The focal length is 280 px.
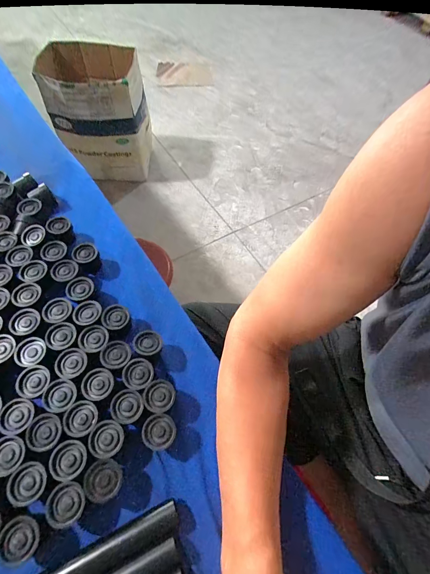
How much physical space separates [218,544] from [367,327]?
0.272 meters

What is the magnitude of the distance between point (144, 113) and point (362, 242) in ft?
4.045

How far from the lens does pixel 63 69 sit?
1.107 metres

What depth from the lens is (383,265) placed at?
20.7cm

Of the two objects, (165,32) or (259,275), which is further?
(165,32)

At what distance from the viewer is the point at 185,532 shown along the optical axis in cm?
28.8

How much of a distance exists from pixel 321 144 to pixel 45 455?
6.371 feet

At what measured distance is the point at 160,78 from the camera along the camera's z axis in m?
1.594

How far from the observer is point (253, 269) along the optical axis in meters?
1.265

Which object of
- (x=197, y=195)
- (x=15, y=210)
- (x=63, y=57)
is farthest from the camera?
(x=197, y=195)

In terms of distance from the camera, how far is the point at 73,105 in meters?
1.029

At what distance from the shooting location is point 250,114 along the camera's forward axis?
5.462 ft

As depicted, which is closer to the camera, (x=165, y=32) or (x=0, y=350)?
(x=0, y=350)

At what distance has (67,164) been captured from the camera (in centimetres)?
49.8

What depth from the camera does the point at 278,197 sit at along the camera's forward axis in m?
1.501

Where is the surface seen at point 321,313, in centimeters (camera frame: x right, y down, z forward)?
(9.9, 2.5, 26.2)

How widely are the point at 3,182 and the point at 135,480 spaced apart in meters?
0.473

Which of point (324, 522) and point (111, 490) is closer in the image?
point (111, 490)

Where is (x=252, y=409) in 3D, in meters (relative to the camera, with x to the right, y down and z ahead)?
(0.039, 0.126, 0.295)

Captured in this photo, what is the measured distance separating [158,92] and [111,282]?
1618mm

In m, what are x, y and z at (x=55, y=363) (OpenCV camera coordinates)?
(-0.186, 0.090, 0.333)

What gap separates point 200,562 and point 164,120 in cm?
186.8

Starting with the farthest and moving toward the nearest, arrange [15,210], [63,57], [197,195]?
[197,195] > [63,57] > [15,210]
